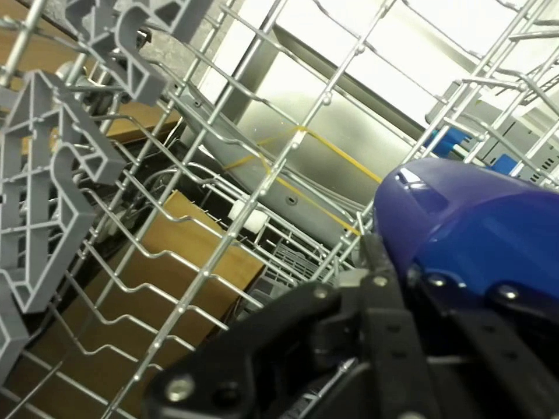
If I'm looking through this camera, how far away is the blue cup near (x=514, y=250)?
(A) 5.0 in
(B) 3.6 in
(C) 7.1 in
=> A
If I'm looking through this camera, how far away is the spot at (x=372, y=397)?
(A) 3.1 in
(B) 1.7 in
=> A
If I'm looking through this camera, how far away is the spot at (x=241, y=140)?
(A) 6.9 in
(B) 14.3 in
(C) 29.8 in
=> B
If I'm looking through this camera, how far away is the spot at (x=63, y=347)?
(A) 16.2 in
(B) 9.7 in
(C) 5.8 in
(D) 3.4 in
=> A
If I'm looking through this camera, how far away is the spot at (x=115, y=204)?
(A) 8.0 in
(B) 14.1 in
=> B
If I'm looking through this camera, how far away is the spot at (x=193, y=149)?
(A) 2.5 in
(B) 4.2 in
(C) 7.2 in
(D) 12.4 in
=> D
What's the distance from my viewpoint to the spot at (x=25, y=281)?
(A) 11.7 in
(B) 8.1 in
(C) 16.9 in
=> B
For this image, determine the depth of the spot at (x=319, y=371).
(A) 9.7 in
(B) 4.8 in
(C) 19.7 in
=> B
